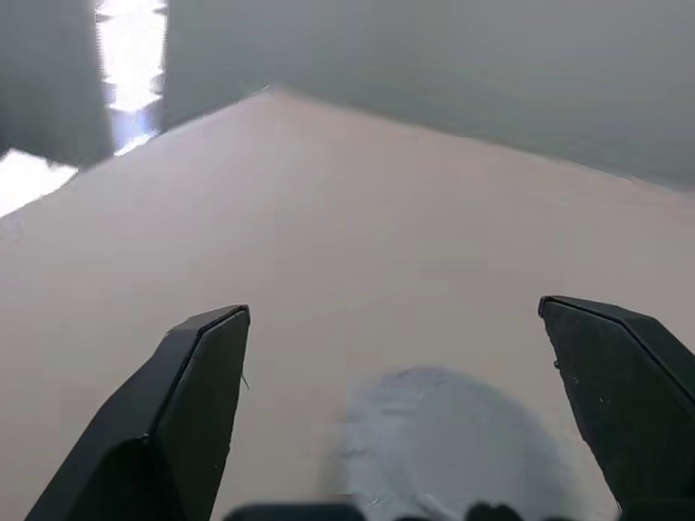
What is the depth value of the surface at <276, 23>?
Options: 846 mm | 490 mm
846 mm
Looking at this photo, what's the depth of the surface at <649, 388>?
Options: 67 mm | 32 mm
67 mm
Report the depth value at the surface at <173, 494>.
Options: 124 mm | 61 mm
61 mm
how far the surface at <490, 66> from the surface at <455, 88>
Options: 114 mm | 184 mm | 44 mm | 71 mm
71 mm
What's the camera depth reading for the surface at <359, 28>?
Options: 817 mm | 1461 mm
817 mm
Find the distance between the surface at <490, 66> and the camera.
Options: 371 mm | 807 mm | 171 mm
807 mm
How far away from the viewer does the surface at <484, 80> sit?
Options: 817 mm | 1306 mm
817 mm
